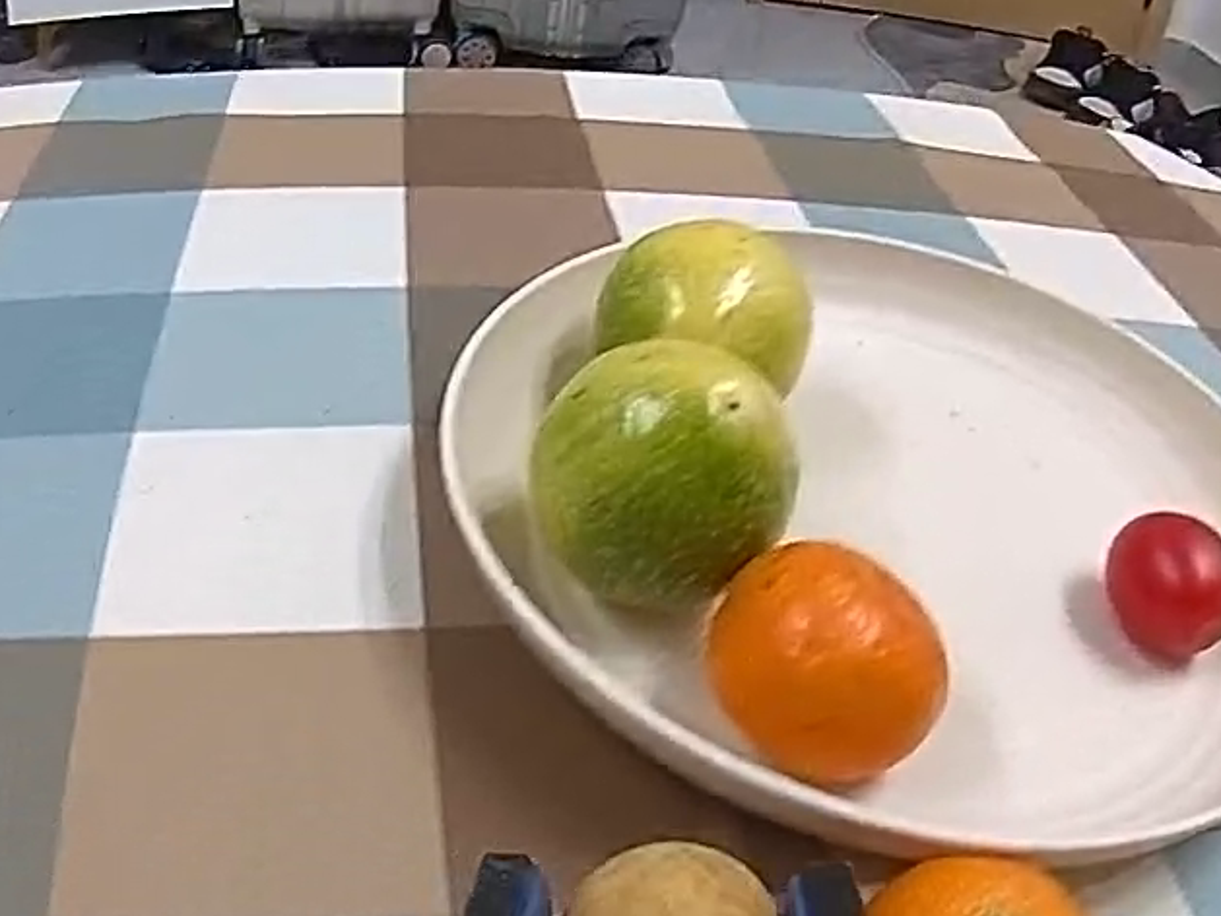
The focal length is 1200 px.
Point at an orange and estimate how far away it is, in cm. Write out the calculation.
Position in the image: (822, 651)
Edge pixels: (737, 575), (913, 750)
Size in the image = √((913 − 737)² + (750 − 575)²) = 248 px
Real size ≈ 4.1 cm
Depth = focal length × real size ÷ size in the image = 1200 × 4.1 ÷ 248 = 19.8 cm
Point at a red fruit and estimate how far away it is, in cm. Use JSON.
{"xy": [1179, 588], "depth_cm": 22.9}
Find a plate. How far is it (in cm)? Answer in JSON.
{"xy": [985, 431], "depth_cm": 29.7}
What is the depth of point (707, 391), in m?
0.198
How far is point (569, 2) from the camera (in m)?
1.502
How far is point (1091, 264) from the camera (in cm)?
39.4
